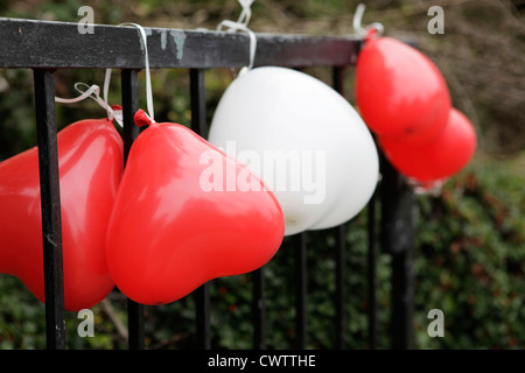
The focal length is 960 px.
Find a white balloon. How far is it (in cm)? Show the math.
Pixel: (299, 145)
Edge pixels: (235, 79), (362, 208)
Apparent size = sqrt((362 - 235)**2 + (208 - 79)**2) = 181 px
Actual size ~ 25.5 cm
Distance = focal length * actual size / apparent size = 960 * 25.5 / 181 = 135.2 cm
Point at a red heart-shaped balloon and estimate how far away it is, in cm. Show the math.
Pixel: (186, 216)
Edge pixels: (109, 265), (253, 176)
Apparent size = sqrt((253 - 109)**2 + (265 - 176)**2) = 169 px
Actual size ~ 20.8 cm
Distance = focal length * actual size / apparent size = 960 * 20.8 / 169 = 118.2 cm
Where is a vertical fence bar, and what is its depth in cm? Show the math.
Pixel: (340, 246)
Edge pixels: (337, 67), (340, 349)
Apparent size = sqrt((340 - 337)**2 + (349 - 67)**2) = 282 px
Actual size ~ 53.5 cm
Distance = focal length * actual size / apparent size = 960 * 53.5 / 282 = 182.1 cm
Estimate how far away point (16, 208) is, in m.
1.207
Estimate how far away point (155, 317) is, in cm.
206.9
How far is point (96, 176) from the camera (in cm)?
122.4
